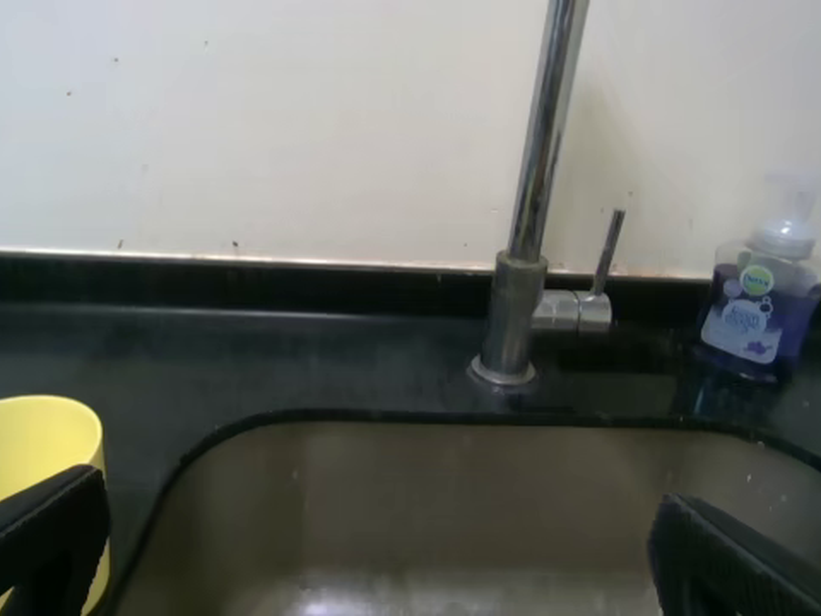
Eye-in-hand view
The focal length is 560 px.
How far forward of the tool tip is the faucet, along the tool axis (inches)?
~8.5 in
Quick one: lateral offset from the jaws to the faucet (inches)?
right: 2.8 in
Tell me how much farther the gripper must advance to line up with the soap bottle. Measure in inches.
~9.6 in
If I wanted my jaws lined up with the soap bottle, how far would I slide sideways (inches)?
right: 8.8 in
